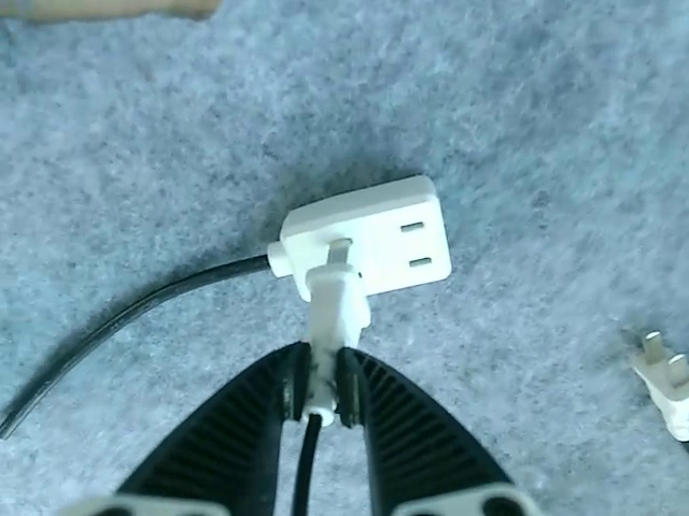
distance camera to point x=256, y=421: 9.5 cm.
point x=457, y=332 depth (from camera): 15.9 cm.
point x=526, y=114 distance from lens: 12.5 cm.
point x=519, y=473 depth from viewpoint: 19.0 cm.
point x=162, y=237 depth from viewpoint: 14.8 cm.
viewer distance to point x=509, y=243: 14.3 cm.
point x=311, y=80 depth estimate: 12.4 cm.
